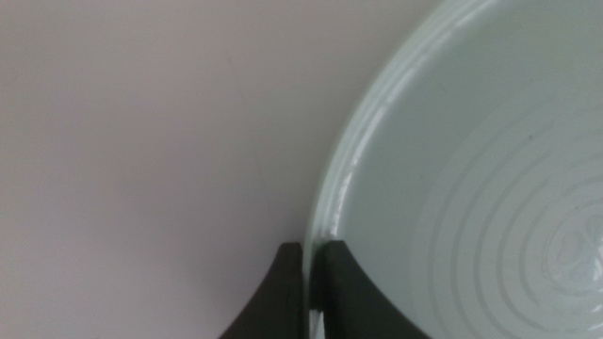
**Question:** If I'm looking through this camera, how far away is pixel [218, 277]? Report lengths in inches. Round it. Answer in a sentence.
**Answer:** The z-distance from the camera to pixel [218, 277] is 5 inches.

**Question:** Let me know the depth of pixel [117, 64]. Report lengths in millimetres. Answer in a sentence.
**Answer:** Pixel [117, 64] lies at roughly 109 millimetres from the camera.

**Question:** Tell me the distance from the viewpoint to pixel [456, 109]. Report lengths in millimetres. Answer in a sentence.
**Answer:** Relative to the camera, pixel [456, 109] sits at a depth of 119 millimetres.

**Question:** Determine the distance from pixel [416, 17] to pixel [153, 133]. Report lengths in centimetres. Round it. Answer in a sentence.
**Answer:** Pixel [416, 17] and pixel [153, 133] are 8 centimetres apart.

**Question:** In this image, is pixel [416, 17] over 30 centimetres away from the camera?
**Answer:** No.

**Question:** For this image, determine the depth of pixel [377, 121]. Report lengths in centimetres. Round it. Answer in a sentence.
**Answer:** Along the camera's viewing axis, pixel [377, 121] is 12 centimetres out.

